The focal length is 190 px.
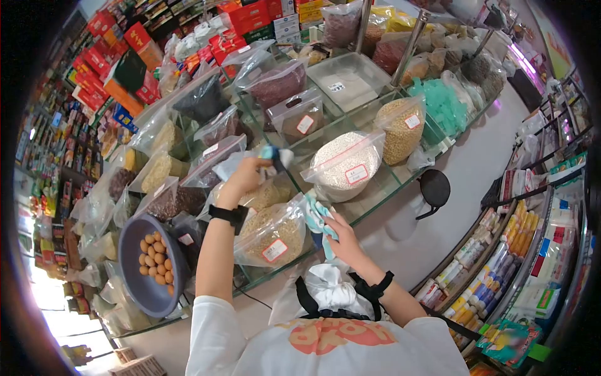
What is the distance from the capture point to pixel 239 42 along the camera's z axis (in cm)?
124.7

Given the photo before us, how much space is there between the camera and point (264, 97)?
0.586 m

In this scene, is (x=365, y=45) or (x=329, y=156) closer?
(x=329, y=156)

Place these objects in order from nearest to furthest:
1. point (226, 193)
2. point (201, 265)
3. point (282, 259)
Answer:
point (201, 265) → point (226, 193) → point (282, 259)

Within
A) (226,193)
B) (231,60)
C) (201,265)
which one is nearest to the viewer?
(201,265)

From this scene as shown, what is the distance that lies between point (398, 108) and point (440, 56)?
2.270 feet

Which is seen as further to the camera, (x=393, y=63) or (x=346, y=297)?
(x=393, y=63)

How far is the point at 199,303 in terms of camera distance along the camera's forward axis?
0.248m

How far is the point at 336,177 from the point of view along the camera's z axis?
50.2 cm

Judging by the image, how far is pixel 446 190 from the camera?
3.682 ft

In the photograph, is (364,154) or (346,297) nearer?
(346,297)

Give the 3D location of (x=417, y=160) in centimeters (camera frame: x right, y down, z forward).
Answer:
(39.3, -9.3, 59.9)

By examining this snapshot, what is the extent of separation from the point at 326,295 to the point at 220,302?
0.239 metres

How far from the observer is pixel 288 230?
49.9 cm

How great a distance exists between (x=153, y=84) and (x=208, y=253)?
1.810 meters

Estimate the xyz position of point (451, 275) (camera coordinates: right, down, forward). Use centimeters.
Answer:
(110.6, 68.2, 104.0)

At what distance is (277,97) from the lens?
23.20 inches

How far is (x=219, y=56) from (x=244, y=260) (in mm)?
1651

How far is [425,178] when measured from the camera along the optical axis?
1.143m

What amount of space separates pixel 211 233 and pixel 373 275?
349mm

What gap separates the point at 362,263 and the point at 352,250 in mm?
35

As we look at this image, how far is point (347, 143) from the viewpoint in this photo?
531 millimetres

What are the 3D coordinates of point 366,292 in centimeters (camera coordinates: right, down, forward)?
(14.3, 25.5, 40.0)
